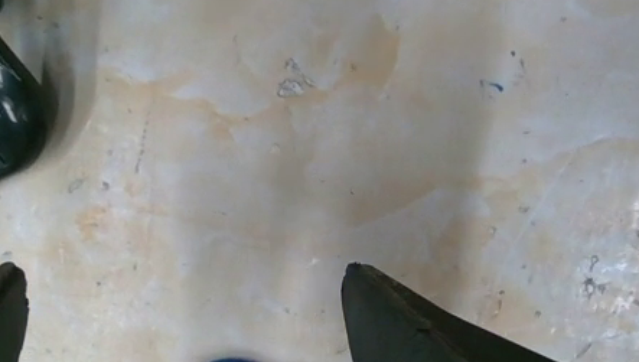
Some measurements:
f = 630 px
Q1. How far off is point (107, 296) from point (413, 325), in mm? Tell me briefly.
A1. Around 143 mm.

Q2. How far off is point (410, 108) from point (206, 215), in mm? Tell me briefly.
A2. Around 73 mm.

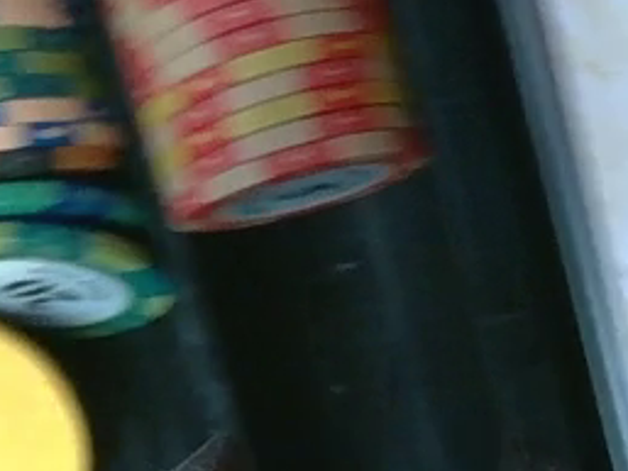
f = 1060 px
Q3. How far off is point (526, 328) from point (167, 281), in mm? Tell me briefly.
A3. Around 57 mm.

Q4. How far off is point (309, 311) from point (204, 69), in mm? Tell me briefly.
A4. Around 55 mm.

